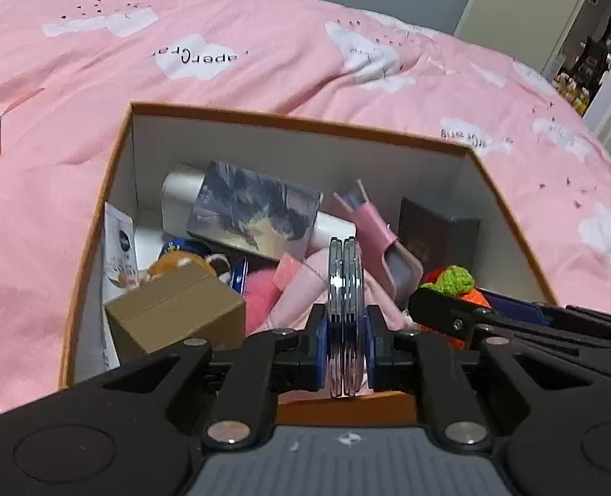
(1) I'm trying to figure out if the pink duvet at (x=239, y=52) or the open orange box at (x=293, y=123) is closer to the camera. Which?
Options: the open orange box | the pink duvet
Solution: the open orange box
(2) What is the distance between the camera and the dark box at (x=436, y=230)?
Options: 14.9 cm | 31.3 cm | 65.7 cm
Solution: 31.3 cm
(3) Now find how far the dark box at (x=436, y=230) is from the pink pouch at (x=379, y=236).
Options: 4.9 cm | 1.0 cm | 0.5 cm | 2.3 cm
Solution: 4.9 cm
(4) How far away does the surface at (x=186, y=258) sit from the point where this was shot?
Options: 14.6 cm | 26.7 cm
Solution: 26.7 cm
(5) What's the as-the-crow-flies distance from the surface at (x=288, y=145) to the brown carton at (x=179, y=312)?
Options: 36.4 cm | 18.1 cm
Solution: 18.1 cm
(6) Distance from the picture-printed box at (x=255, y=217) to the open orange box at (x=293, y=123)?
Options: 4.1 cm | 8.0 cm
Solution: 8.0 cm
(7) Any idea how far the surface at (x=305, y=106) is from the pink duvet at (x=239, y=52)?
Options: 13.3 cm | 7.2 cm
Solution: 13.3 cm
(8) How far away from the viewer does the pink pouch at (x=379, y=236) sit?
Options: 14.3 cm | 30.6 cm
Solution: 30.6 cm
